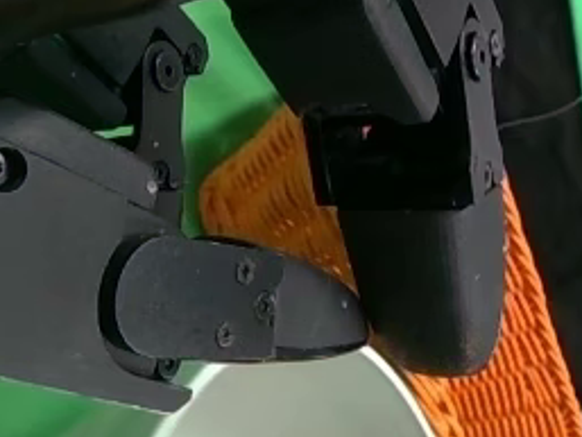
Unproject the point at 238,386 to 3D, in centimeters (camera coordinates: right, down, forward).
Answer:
(-1.6, 5.4, 29.1)

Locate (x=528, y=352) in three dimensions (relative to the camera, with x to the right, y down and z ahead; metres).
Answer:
(0.136, 0.076, 0.501)

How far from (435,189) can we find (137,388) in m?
0.065

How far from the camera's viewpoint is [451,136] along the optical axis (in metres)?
0.148

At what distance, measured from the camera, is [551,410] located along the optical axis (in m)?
0.509

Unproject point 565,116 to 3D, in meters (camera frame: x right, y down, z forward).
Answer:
(0.291, -0.108, 0.920)

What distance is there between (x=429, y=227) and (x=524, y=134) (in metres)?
0.827

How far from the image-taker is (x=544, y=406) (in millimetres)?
508

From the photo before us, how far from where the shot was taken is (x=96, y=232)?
103 millimetres

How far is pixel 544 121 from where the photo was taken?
0.929m

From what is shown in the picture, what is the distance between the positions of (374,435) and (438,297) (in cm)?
16.7

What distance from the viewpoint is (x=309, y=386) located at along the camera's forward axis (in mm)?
293

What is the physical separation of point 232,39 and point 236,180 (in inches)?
3.34

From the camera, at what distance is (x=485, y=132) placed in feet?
0.502

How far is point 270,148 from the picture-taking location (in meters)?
0.362

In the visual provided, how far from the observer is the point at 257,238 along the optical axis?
0.373 meters
